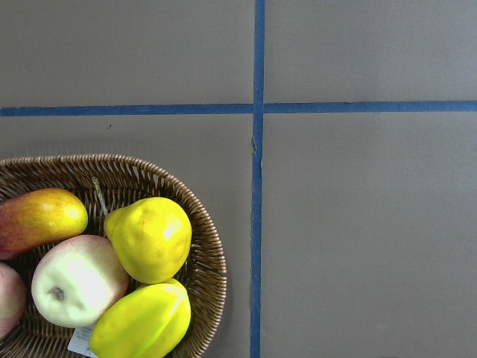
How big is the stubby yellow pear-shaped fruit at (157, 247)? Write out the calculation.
True size ~ 7.2 cm
Edges: (135, 202), (172, 276)
Size in the image = sqrt((172 - 135)**2 + (276 - 202)**2) = 83 px
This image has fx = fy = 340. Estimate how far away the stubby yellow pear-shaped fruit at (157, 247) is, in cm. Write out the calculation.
Depth = focal length * true size / size in the image = 340 * 7.2 / 83 = 29.5 cm
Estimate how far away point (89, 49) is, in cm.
37.0
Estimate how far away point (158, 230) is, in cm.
28.4
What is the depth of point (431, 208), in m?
0.334
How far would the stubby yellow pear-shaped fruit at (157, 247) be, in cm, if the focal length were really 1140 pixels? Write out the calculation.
Depth = focal length * true size / size in the image = 1140 * 7.2 / 83 = 98.9 cm
